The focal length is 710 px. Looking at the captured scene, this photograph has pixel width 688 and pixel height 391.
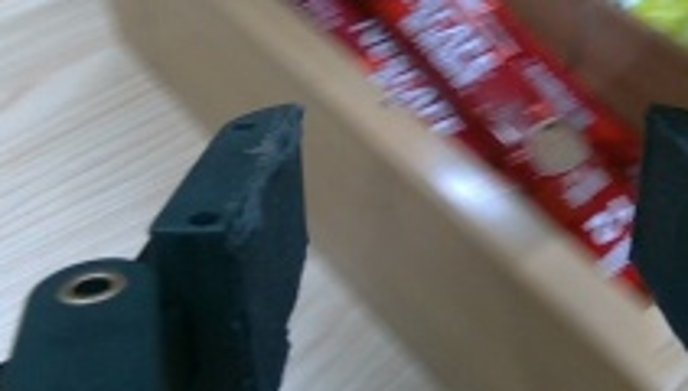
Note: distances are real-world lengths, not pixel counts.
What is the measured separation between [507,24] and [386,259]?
0.073m

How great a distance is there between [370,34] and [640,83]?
2.82 inches

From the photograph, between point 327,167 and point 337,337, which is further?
point 337,337

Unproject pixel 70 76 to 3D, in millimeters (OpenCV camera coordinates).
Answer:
(-99, -44, 267)

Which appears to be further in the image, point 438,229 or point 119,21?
point 119,21

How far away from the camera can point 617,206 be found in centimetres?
16.2

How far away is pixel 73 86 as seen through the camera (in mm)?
264

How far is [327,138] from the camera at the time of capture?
169mm

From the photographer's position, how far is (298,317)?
20.4cm

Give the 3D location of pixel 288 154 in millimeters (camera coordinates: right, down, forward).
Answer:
(-7, -6, 98)

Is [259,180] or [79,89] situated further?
[79,89]

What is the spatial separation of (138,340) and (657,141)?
0.239 feet

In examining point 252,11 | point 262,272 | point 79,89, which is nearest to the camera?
point 262,272

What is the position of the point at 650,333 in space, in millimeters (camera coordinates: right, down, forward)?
(54, 24, 119)

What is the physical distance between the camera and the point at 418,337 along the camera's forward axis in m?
0.183

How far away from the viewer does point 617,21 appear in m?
0.178

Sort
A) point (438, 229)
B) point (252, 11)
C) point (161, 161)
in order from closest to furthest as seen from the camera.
point (438, 229) → point (252, 11) → point (161, 161)

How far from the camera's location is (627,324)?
120 millimetres

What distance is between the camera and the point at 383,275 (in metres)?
0.182

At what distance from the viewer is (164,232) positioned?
78mm

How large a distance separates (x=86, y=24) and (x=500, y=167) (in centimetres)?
19.0

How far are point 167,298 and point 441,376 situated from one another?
120mm

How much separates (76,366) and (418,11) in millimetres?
142
